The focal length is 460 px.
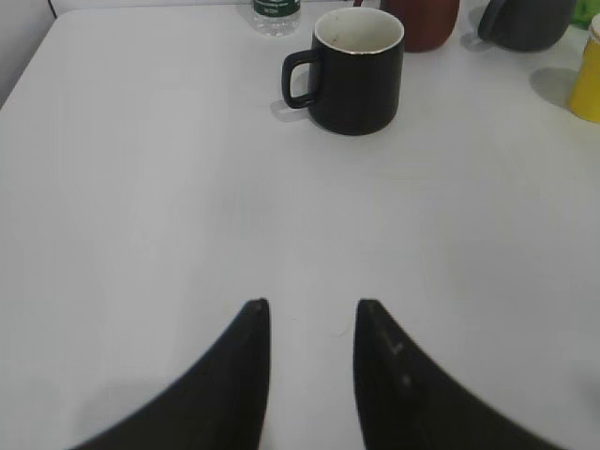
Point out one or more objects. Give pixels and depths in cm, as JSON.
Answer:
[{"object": "black cup", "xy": [352, 70], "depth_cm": 40.8}]

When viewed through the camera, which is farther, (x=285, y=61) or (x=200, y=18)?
(x=200, y=18)

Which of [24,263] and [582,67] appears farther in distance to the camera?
[582,67]

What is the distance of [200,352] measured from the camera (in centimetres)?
29.8

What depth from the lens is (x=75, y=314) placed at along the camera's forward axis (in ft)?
1.04

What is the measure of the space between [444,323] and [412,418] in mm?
259

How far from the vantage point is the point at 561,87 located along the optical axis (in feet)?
1.62

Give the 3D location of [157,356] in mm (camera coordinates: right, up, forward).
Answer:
(-91, -94, 296)

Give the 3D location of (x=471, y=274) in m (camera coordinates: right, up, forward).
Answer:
(0.124, -0.047, 0.336)

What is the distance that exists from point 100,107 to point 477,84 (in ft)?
1.30

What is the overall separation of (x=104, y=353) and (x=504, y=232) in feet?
0.99

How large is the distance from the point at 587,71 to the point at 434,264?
0.842 feet

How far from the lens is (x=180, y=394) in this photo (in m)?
0.08

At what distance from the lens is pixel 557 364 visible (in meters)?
0.29

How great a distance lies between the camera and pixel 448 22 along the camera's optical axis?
0.52 m

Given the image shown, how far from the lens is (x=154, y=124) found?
1.493 ft

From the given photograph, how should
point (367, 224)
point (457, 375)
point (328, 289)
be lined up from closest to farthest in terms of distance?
point (457, 375) < point (328, 289) < point (367, 224)

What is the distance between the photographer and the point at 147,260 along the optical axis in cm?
34.5
